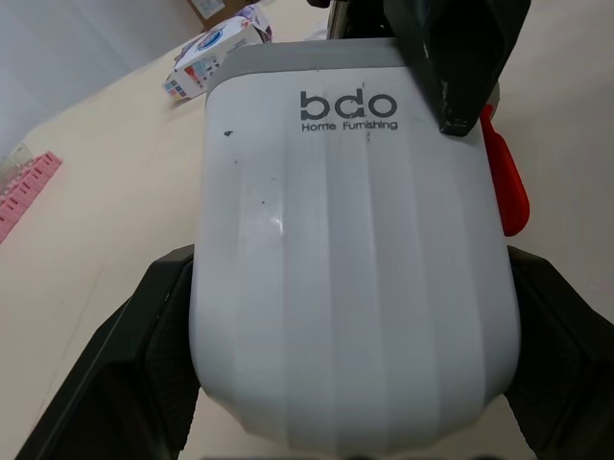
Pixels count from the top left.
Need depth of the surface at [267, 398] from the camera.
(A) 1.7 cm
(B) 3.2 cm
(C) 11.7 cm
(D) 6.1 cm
D
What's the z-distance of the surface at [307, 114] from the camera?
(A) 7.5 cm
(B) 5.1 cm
A
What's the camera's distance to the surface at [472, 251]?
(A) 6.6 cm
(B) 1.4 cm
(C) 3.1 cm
A
